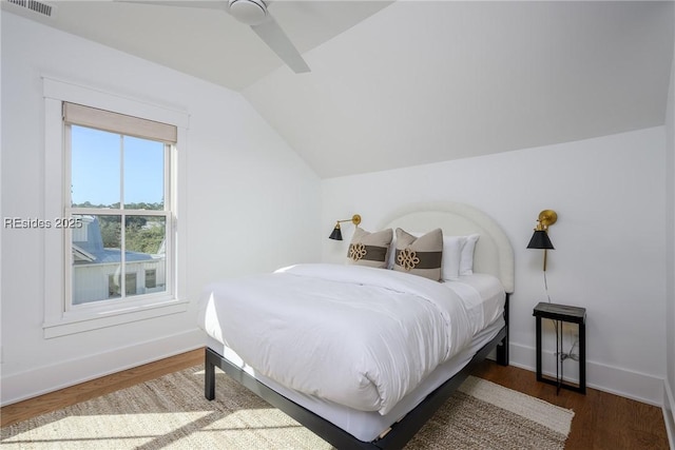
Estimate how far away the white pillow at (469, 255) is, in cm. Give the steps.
Endpoints: (471, 234), (464, 275)
Real size ~ 36.8 cm
Size in pixels = sqrt((471 - 464)**2 + (275 - 234)**2) = 42 px
Focal length ~ 310 px
Depth = focal length * real size / size in pixels = 310 * 36.8 / 42 = 271.6 cm
